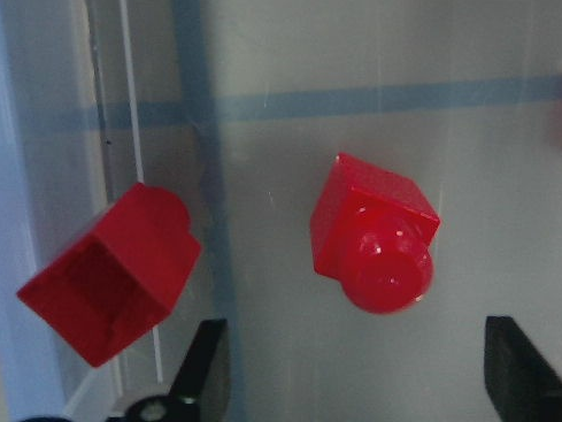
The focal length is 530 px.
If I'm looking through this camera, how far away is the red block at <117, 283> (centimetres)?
15.7 cm
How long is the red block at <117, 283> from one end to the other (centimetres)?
5.5 cm
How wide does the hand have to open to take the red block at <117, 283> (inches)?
1.2 in
